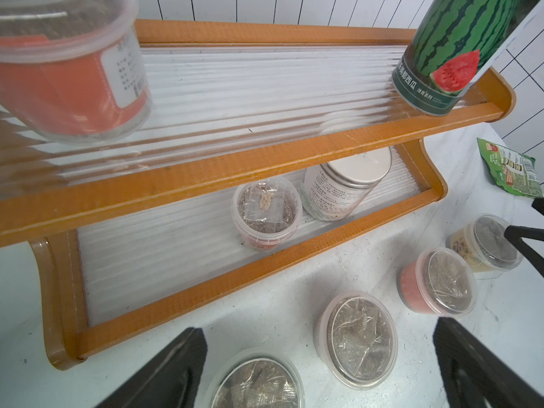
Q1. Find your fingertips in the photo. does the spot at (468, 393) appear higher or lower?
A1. In the photo, the spot at (468, 393) appears lower than the fingertips.

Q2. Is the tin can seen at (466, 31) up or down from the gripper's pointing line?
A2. You'd move up.

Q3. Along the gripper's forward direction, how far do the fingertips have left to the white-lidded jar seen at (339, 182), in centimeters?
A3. The white-lidded jar seen at (339, 182): 15.4 cm.

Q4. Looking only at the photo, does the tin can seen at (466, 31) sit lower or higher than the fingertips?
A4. The tin can seen at (466, 31) is higher in the photo.

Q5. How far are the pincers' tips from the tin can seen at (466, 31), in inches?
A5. Approximately 9.0 in.

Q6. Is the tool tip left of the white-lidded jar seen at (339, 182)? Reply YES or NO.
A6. YES

